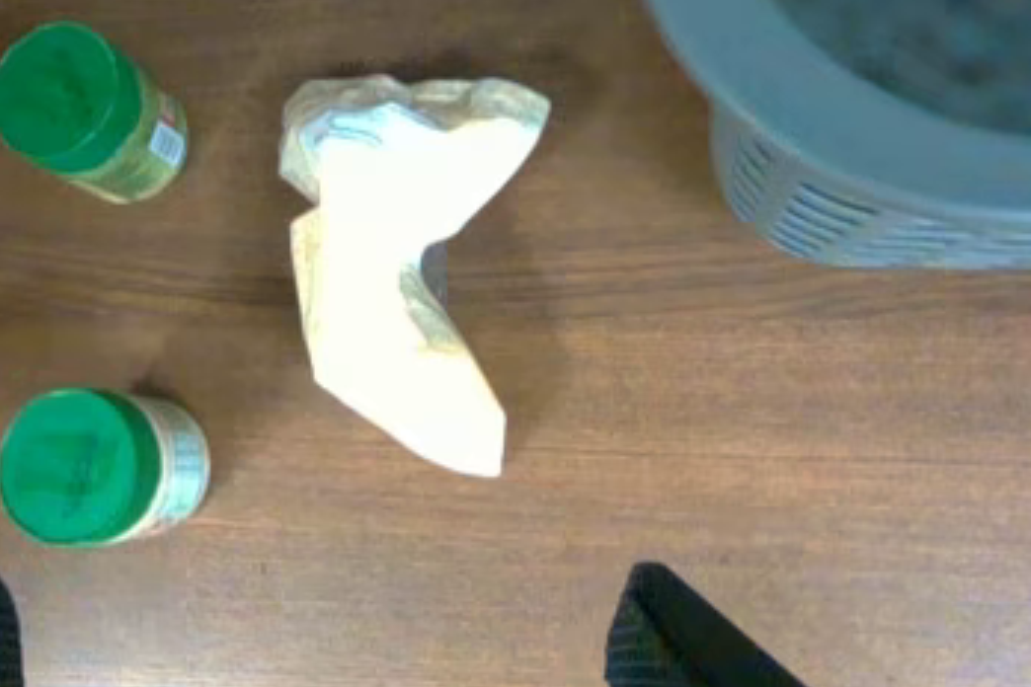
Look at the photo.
[request] Width across the green-lidded jar seen at column 84, row 114, please.
[a] 1.4 inches
[b] 0.8 inches
[c] 2.4 inches
[reply] [c] 2.4 inches
[request] How far is the green-lidded jar seen at column 84, row 114 from me, looking through this camera?
[a] 17.1 inches
[b] 33.4 inches
[c] 65.2 inches
[reply] [a] 17.1 inches
[request] What is the length of the green-lidded jar seen at column 84, row 114 at its widest or tallest, whichever is longer?
[a] 3.8 inches
[b] 2.5 inches
[c] 5.8 inches
[reply] [a] 3.8 inches
